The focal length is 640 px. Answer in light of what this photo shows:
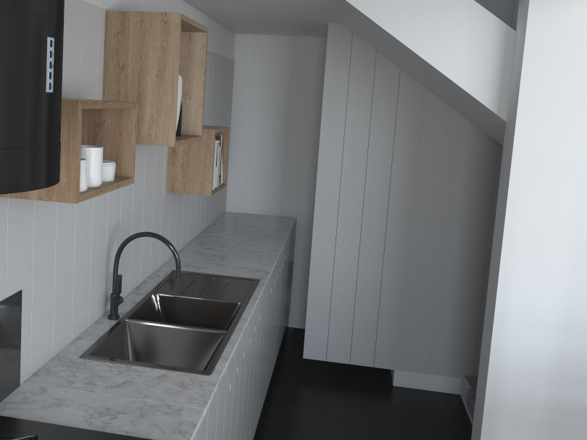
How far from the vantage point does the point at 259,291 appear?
3.05 metres

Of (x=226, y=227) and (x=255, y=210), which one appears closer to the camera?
(x=226, y=227)

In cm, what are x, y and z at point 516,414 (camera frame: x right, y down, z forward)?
(98, 85, 302)

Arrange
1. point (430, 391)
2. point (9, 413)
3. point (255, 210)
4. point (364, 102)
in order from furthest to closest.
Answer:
point (255, 210) > point (430, 391) > point (364, 102) > point (9, 413)

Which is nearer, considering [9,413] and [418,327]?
[9,413]

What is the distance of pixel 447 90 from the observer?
3.39m

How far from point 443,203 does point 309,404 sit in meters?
1.47

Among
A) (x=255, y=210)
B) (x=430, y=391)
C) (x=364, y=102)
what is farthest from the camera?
(x=255, y=210)

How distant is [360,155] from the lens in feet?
13.4

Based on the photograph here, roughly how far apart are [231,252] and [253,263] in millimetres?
240

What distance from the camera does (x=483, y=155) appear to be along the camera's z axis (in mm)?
4013

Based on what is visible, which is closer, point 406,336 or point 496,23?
point 496,23

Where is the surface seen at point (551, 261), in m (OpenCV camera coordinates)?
(1.09, 0.17, 2.89)

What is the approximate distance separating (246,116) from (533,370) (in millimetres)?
2836

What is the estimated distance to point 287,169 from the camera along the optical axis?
5.00 metres

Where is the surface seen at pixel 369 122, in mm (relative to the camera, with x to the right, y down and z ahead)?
(473, -610, 4036)

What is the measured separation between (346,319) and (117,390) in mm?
2498

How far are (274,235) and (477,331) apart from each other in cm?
140

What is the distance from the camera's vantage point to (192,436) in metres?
1.72

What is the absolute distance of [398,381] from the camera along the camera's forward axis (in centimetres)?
431

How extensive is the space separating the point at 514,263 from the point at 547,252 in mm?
139

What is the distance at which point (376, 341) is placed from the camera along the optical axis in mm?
4277

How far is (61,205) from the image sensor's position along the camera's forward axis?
2051mm
